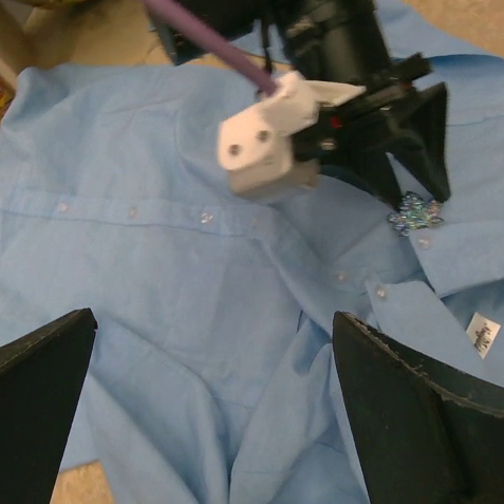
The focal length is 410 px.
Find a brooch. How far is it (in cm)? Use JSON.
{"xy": [416, 212], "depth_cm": 31.3}
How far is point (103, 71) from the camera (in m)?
0.537
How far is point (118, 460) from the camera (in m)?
0.299
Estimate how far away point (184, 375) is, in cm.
33.6
